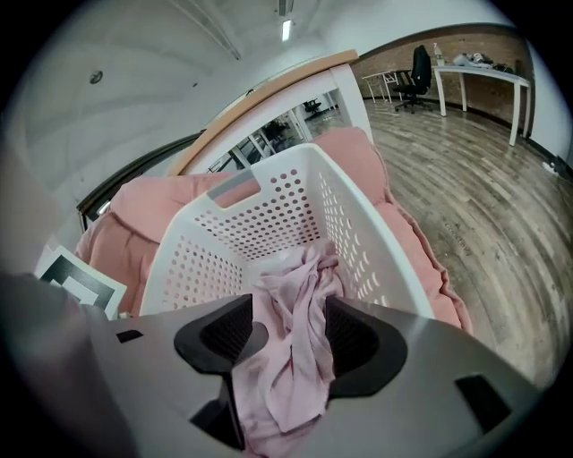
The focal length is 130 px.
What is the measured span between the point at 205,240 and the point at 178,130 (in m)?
5.376

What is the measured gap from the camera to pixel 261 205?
204 mm

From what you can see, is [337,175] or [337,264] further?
[337,264]

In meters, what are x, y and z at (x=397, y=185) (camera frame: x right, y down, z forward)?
(0.743, -0.294, 0.733)

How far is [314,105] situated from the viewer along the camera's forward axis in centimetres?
341.8

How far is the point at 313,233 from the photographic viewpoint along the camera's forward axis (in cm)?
26.3

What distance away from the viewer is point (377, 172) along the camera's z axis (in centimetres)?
21.2

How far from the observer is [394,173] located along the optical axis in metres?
0.808

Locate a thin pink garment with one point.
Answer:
(295, 358)

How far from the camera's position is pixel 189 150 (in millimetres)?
265

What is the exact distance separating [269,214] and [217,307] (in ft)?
0.533

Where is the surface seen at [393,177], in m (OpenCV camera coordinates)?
(0.767, -0.375, 0.792)

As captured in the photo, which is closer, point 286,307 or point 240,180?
point 286,307

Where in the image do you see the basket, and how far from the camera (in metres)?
(268, 210), 0.213 metres

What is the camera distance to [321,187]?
154mm

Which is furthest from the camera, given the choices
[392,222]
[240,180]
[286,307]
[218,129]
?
[218,129]

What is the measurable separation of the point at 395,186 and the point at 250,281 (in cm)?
101.4

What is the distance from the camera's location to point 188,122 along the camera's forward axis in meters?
3.007

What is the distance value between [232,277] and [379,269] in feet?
0.911
